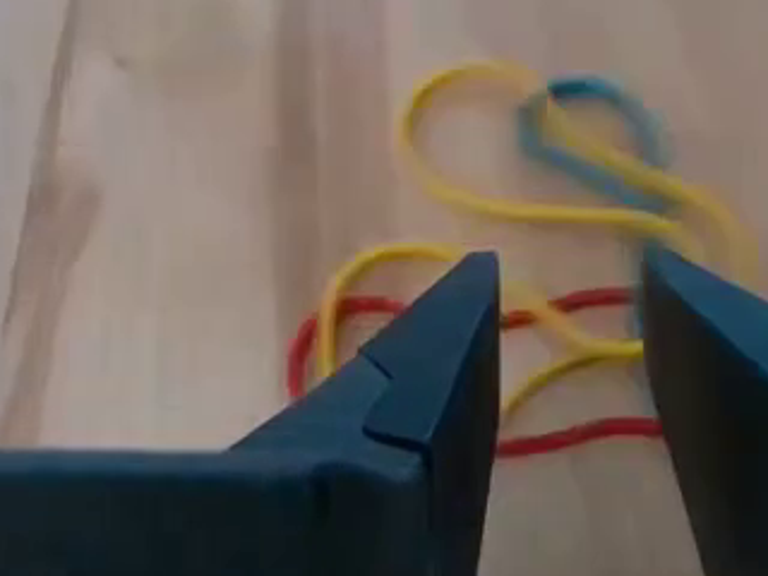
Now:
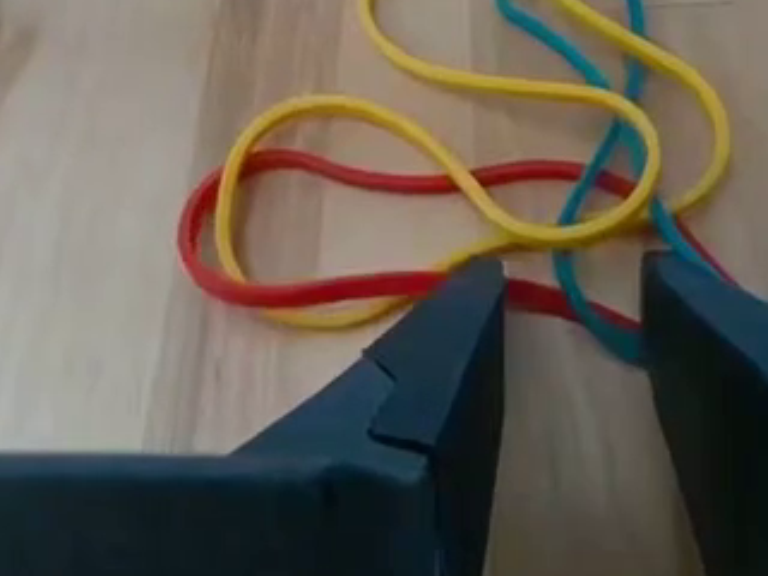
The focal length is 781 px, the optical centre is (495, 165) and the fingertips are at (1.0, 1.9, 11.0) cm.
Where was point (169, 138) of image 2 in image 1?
[249, 280]
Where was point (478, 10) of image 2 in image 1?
[507, 151]
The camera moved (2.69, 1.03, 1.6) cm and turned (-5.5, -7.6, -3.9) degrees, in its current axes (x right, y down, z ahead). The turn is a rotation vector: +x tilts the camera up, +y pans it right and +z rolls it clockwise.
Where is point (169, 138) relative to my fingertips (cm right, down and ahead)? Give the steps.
Match in image 1: (249, 280)
Lens distortion: small
With the camera's turn undone = (249, 280) rotated by (5.5, 7.6, 3.9) degrees = (356, 189)
Parallax in x = 356 - 169 = 187 px
Pixels from centre = 356 - 495 = -139 px
Depth = (focal length × move right - pixels from centre × move ahead) / parallax = (781 × 2.69 - (-139) × 1.6) / 187 = (2100.89 - (-222.4)) / 187 = 2323.29 / 187 = 12.4 cm
Right of the camera = (x - centre x) × depth / focal length = (169 - 495) × 12.4 / 781 = -5.2 cm
Down from the camera = (y - centre y) × depth / focal length = (138 - 165) × 12.4 / 781 = -0.4 cm
Offset = (right, down, depth) - fingertips = (-5.2, -0.4, 12.4) - (1.0, 1.9, 11.0) = (-6.2, -2.3, 1.4) cm
Between the fingers? no
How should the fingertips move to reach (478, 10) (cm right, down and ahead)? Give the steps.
Match in image 1: (507, 151)
Lens distortion: small
With the camera's turn undone = (507, 151) rotated by (5.5, 7.6, 3.9) degrees = (615, 79)
Parallax in x = 615 - 478 = 137 px
Pixels from centre = 615 - 495 = 120 px
Depth = (focal length × move right - pixels from centre × move ahead) / parallax = (781 × 2.69 - 120 × 1.6) / 137 = (2100.89 - 192) / 137 = 1908.89 / 137 = 13.9 cm
Right of the camera = (x - centre x) × depth / focal length = (478 - 495) × 13.9 / 781 = -0.3 cm
Down from the camera = (y - centre y) × depth / focal length = (10 - 165) × 13.9 / 781 = -2.8 cm
Offset = (right, down, depth) - fingertips = (-0.3, -2.8, 13.9) - (1.0, 1.9, 11.0) = (-1.3, -4.7, 2.9) cm
Between the fingers? no
